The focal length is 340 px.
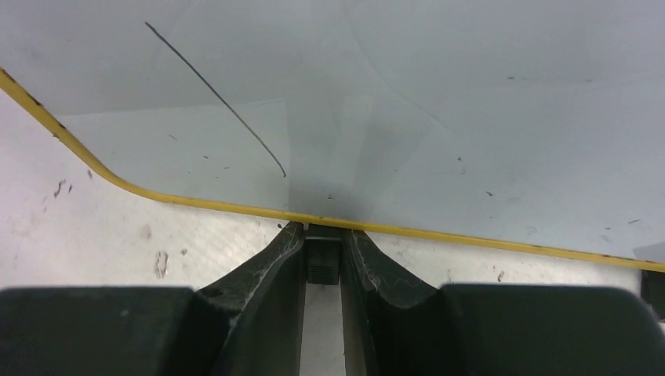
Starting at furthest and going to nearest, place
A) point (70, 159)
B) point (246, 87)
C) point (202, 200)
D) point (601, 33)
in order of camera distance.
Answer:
point (70, 159) → point (202, 200) → point (246, 87) → point (601, 33)

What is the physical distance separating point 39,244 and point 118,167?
8.1cm

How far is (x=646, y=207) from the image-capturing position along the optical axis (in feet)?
0.33

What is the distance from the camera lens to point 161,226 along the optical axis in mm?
157

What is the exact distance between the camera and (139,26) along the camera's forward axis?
0.233 ft

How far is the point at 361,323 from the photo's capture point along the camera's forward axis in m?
0.07

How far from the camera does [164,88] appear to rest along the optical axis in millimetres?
85

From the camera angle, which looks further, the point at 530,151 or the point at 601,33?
the point at 530,151

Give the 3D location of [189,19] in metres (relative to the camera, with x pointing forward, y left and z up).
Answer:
(0.068, 0.028, 0.034)

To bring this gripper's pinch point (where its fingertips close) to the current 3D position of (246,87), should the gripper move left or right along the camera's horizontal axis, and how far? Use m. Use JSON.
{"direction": "left", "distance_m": 0.017}

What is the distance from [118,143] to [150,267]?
0.231 feet

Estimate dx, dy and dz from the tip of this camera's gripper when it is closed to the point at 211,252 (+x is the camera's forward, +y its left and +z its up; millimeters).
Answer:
(5, 51, -11)

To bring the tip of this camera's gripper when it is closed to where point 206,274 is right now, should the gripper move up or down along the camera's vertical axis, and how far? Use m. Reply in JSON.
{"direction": "down", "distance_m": 0.021}

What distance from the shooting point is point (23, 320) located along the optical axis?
0.098 feet

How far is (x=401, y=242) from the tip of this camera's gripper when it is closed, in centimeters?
3.5

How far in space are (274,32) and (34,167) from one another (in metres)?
0.16

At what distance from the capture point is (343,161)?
0.10 m

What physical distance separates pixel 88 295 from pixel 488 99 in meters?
0.08

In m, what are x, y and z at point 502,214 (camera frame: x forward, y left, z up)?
(0.114, -0.058, -0.009)

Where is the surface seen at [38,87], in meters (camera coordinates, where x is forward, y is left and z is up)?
(0.091, 0.079, 0.027)

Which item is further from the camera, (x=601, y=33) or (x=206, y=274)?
(x=206, y=274)

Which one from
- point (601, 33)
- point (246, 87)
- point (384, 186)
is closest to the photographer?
point (601, 33)

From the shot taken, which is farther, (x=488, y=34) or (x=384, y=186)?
(x=384, y=186)

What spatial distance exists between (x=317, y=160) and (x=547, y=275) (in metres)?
0.12

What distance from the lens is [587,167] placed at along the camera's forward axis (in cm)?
8.8

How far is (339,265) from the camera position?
132 mm

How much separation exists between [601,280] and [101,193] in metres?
0.23
